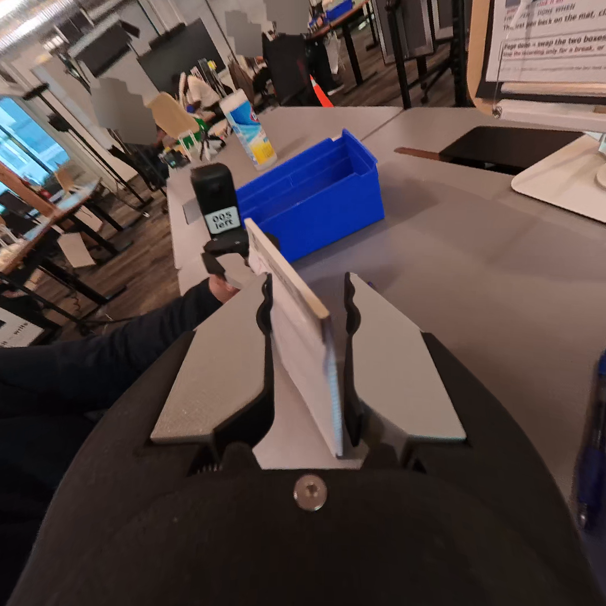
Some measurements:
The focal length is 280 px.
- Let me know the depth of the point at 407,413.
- Approximately 67 millimetres.
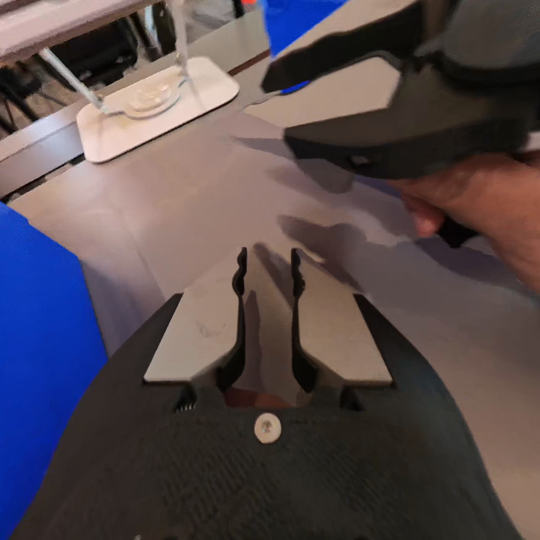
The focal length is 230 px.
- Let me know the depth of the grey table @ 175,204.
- Approximately 237 millimetres.
